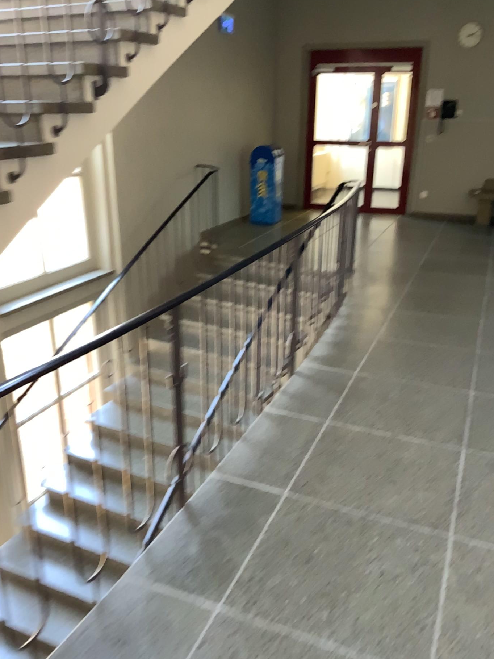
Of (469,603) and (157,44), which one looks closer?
(469,603)

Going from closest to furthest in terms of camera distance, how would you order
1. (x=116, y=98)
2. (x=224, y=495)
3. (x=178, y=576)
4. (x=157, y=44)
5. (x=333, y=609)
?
(x=333, y=609) → (x=178, y=576) → (x=224, y=495) → (x=116, y=98) → (x=157, y=44)

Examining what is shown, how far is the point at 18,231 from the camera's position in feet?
7.79

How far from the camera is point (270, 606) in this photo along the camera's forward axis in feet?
6.52

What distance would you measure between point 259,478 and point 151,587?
2.49ft

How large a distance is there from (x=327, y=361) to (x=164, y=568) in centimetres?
213

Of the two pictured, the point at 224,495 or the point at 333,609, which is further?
the point at 224,495

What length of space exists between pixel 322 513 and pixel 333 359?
171 cm

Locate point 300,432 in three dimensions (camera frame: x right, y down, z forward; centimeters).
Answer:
(28, 54, 306)

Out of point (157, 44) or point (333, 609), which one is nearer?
point (333, 609)

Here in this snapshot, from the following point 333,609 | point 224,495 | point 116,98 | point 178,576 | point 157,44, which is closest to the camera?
point 333,609

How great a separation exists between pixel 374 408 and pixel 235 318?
1059 mm

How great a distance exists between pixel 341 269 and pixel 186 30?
2.34 m

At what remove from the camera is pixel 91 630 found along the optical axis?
189 centimetres

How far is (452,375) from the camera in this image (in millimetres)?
3719

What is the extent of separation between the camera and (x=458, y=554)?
2211mm

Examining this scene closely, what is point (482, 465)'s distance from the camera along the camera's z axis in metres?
2.71

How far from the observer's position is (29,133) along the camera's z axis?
98.1 inches

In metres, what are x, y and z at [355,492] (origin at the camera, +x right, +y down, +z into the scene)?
(0.48, 0.72, 2.58)

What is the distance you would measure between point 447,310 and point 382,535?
3013 millimetres

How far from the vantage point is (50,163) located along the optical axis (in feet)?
8.25

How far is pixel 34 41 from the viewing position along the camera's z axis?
2641mm

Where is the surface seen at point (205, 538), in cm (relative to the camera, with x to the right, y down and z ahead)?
(-16, 83, 232)
